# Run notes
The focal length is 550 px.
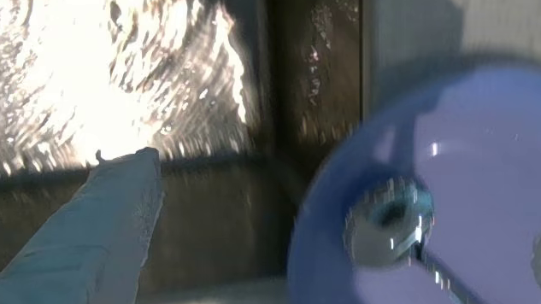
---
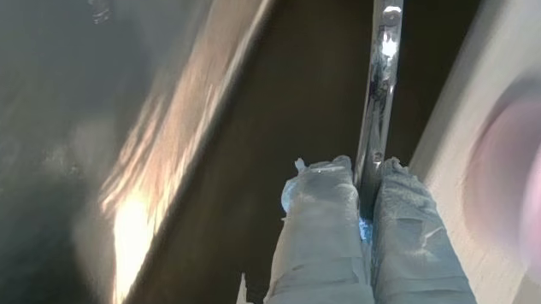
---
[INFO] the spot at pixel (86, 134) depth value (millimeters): 424
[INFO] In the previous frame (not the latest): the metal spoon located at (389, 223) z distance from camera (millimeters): 286
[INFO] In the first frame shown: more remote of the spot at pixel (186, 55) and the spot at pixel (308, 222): spot at pixel (186, 55)
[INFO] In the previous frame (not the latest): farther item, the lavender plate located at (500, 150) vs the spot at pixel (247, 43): spot at pixel (247, 43)
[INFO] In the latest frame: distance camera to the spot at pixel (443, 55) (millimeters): 333
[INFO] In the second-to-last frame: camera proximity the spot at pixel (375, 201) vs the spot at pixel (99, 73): spot at pixel (375, 201)
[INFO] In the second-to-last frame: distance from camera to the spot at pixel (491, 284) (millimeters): 316
